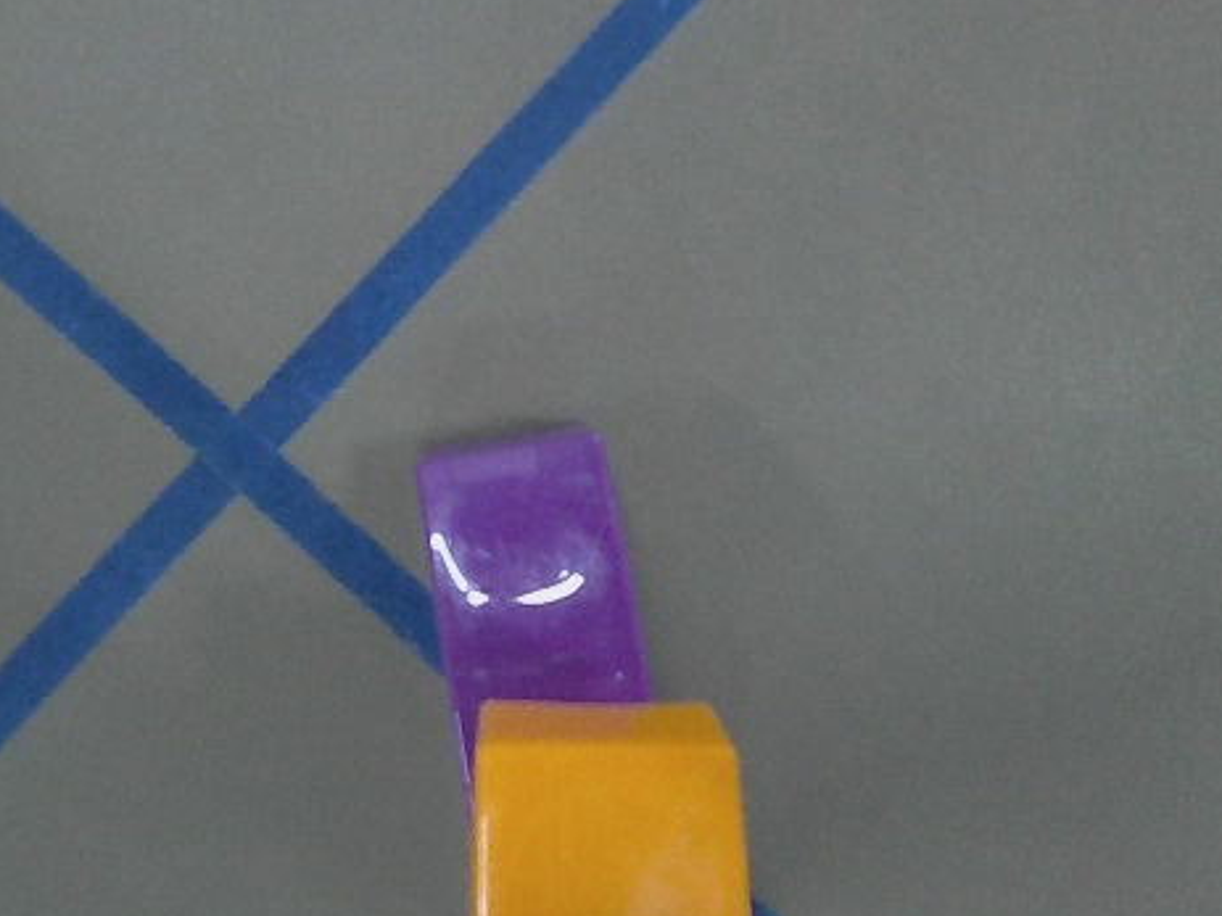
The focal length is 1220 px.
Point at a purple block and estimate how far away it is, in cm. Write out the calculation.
Pixel: (529, 560)
Endpoints: (436, 618), (631, 584)
Size in the image = sqrt((631 - 436)^2 + (618 - 584)^2) = 198 px
True size ≈ 3.1 cm
Distance from the camera = focal length * true size / size in the image = 1220 * 3.1 / 198 = 19.1 cm
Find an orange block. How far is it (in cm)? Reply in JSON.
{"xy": [605, 867], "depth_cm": 13.8}
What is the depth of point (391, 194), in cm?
21.3
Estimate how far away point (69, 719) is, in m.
0.217
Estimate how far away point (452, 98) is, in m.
0.212
